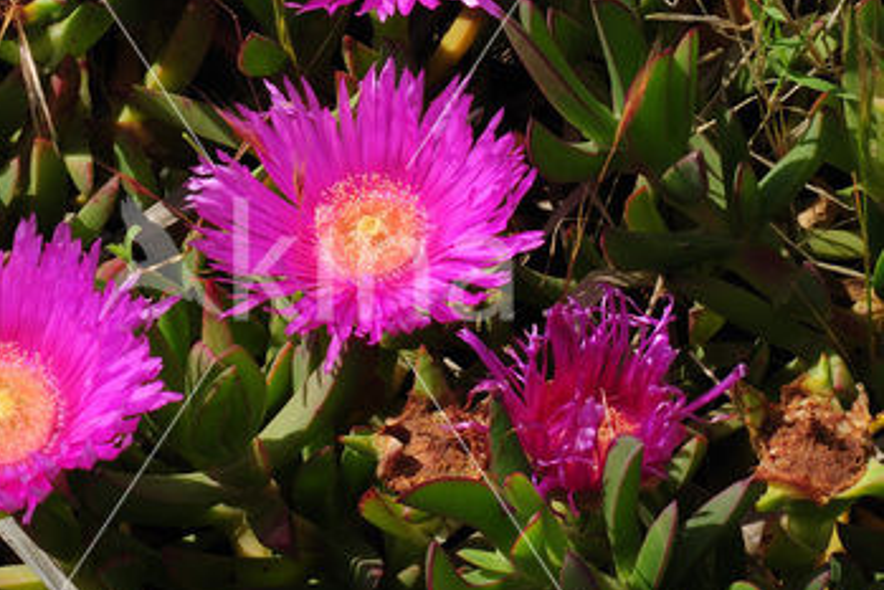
1. What's the depth of the dead plant debris @ (814, 441) in this frame?
672 mm
2. I'd like to know the width of the dead plant debris @ (814, 441).
28 mm
